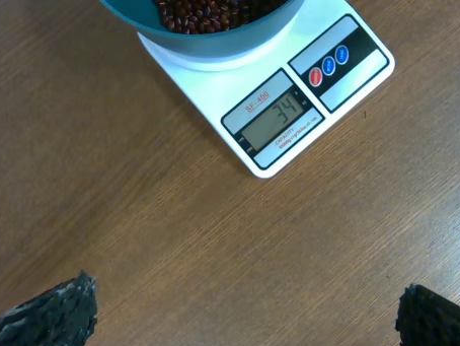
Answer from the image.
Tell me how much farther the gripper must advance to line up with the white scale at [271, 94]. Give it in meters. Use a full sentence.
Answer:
Moving straight along its axis, the tool tip reaches the level of the white scale after 0.204 metres.
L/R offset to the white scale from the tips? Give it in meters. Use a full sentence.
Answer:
The lateral shift required before the jaws line up with the white scale is 0.015 metres to the right.
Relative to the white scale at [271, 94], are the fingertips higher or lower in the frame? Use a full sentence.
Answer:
In the frame, the fingertips appear lower than the white scale at [271, 94].
